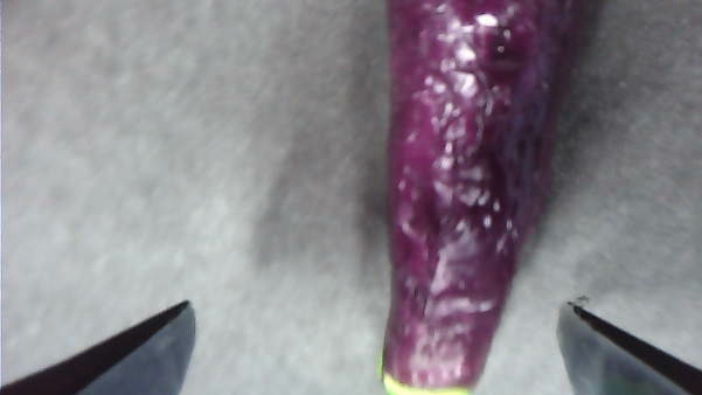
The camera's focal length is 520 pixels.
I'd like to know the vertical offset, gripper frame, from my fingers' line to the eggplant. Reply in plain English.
Moving 2.9 inches up aligns it.
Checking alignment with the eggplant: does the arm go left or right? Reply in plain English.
It's right for the eggplant.
